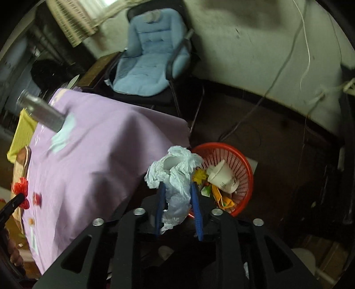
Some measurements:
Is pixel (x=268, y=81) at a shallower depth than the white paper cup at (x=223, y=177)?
no

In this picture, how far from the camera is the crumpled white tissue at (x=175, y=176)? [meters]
about 0.119 meters

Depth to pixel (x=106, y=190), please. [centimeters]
about 20.9 centimeters

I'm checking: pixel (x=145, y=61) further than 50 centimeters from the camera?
yes

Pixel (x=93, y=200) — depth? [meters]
about 0.194 meters

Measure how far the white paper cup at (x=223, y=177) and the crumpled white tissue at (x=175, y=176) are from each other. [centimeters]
about 29.8 centimeters

